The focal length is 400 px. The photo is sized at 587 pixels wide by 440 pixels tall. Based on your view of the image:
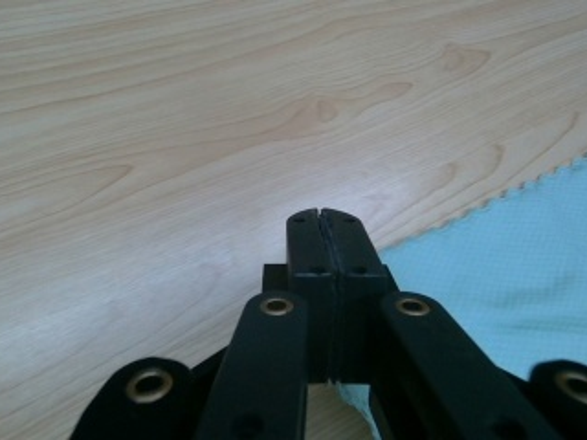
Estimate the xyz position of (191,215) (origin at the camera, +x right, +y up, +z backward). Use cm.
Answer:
(-4.6, 0.2, -17.9)

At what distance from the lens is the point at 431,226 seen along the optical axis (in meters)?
0.194

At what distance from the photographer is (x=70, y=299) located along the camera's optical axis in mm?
155

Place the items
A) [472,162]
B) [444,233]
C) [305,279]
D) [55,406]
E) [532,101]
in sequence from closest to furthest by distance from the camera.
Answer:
[305,279], [55,406], [444,233], [472,162], [532,101]

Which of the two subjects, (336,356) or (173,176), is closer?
(336,356)

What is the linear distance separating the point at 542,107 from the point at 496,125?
38mm

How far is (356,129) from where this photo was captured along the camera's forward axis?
21.5 centimetres

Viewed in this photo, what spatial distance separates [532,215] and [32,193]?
9.45 inches

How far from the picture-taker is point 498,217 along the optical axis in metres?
0.202

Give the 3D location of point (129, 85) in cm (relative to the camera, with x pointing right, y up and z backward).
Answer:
(-8.7, 7.1, -20.7)

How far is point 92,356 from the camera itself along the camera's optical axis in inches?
5.77

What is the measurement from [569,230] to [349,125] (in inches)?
4.86

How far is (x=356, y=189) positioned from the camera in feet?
0.648

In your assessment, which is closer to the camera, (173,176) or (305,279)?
(305,279)

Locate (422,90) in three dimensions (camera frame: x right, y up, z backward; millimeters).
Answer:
(76, 76, -235)

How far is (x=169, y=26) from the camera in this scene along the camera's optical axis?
0.756 ft

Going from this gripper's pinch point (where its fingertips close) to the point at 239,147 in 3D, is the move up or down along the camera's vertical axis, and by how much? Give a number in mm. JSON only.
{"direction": "up", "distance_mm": 44}

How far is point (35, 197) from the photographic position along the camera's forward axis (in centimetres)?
17.2

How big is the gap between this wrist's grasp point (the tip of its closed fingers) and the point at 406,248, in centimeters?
8.6

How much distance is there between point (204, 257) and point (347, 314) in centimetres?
10.2

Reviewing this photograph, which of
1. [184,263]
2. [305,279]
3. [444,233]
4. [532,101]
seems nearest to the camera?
[305,279]

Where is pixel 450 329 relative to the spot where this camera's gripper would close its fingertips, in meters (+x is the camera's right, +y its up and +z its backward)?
(0.020, -0.011, 0.046)

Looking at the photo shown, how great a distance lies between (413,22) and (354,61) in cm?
6.0

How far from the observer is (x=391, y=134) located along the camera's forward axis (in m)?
0.217

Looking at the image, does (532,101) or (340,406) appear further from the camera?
(532,101)

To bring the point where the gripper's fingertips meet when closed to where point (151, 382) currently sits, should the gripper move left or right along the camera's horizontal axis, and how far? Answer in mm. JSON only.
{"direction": "left", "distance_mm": 27}

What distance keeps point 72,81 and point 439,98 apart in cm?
20.3
